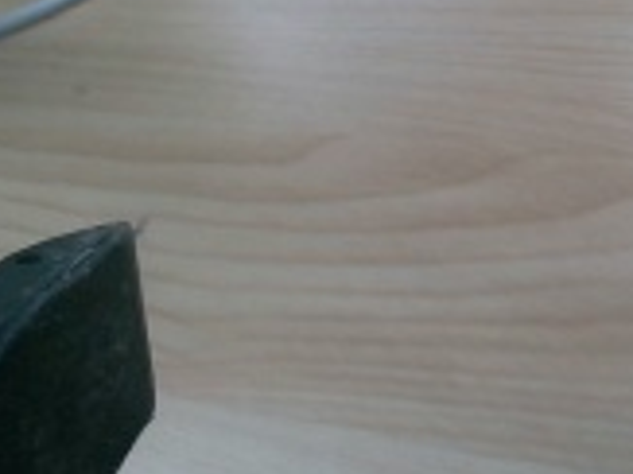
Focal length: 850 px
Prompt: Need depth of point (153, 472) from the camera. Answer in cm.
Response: Around 17.9 centimetres.

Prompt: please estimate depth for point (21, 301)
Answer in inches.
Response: 3.1 inches.

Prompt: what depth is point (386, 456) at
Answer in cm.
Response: It's 16.6 centimetres away.

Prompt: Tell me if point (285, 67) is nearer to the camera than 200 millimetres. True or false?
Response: False

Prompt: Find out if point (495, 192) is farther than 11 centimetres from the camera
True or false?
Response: True

